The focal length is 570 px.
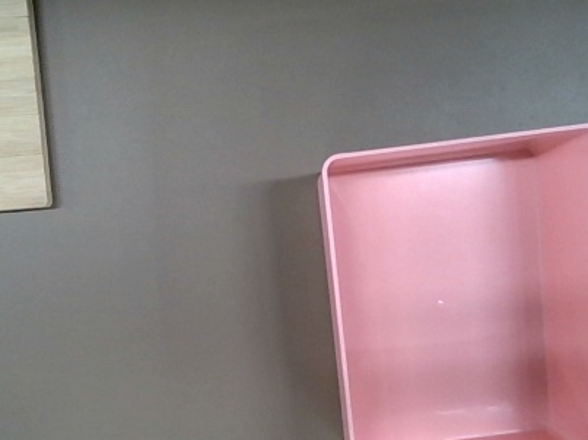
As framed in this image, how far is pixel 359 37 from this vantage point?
23.11 inches

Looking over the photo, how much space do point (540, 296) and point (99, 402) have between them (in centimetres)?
47.7

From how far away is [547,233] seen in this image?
59.7 centimetres

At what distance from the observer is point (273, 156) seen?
1.907ft

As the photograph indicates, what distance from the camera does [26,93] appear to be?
0.542 meters

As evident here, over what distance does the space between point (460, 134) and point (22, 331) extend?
496 mm

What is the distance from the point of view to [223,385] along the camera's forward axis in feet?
1.908

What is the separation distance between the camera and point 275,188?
582mm

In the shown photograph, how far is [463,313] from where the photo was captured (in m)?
0.604

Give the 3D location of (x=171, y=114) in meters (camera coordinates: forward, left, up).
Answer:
(0.570, 0.124, 0.106)

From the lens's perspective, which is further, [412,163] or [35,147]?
[412,163]

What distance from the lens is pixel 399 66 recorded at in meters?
0.592

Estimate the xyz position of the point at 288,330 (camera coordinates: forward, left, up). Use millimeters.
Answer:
(587, 7, -116)

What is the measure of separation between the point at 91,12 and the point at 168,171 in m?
0.174

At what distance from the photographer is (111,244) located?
1.859ft

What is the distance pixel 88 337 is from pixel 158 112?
24.4 cm

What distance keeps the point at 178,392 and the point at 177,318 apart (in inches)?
3.16

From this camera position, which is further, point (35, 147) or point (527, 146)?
point (527, 146)

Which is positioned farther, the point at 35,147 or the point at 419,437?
the point at 419,437

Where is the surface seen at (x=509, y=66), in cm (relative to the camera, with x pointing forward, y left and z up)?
(60.2, -21.4, 15.2)

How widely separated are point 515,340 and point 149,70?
0.470 meters
